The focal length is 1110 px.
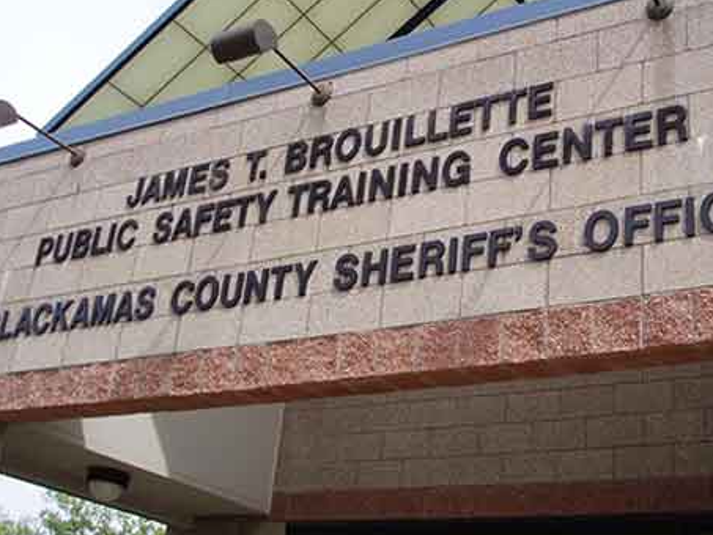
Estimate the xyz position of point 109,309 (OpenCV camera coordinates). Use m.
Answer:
(-1.91, 0.32, 8.63)

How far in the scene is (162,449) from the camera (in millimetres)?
10313

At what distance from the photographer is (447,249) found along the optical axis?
23.5 feet

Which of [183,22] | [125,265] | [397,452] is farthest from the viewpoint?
[183,22]

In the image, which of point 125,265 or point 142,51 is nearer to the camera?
point 125,265

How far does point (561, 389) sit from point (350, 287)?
125 inches

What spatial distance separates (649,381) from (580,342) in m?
3.33

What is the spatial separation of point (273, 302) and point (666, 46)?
313 centimetres

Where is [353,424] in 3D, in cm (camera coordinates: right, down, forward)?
(-3, 156, 1103)

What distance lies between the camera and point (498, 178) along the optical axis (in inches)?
285

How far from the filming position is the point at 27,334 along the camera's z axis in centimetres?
902

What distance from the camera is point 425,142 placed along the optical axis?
7744mm

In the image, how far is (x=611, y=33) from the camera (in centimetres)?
716

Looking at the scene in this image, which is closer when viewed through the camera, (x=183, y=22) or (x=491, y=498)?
(x=491, y=498)

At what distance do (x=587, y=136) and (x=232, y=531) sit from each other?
20.5 feet

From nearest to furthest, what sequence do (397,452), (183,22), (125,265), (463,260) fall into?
(463,260)
(125,265)
(397,452)
(183,22)

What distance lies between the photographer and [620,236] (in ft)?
21.2

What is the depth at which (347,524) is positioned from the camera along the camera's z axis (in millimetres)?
10693

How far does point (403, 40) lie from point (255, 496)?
5.04 meters

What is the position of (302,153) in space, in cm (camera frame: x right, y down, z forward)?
(-40, -86, 837)

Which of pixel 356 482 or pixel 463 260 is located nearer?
pixel 463 260

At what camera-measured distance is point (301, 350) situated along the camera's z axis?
748cm

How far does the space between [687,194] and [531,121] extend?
133cm
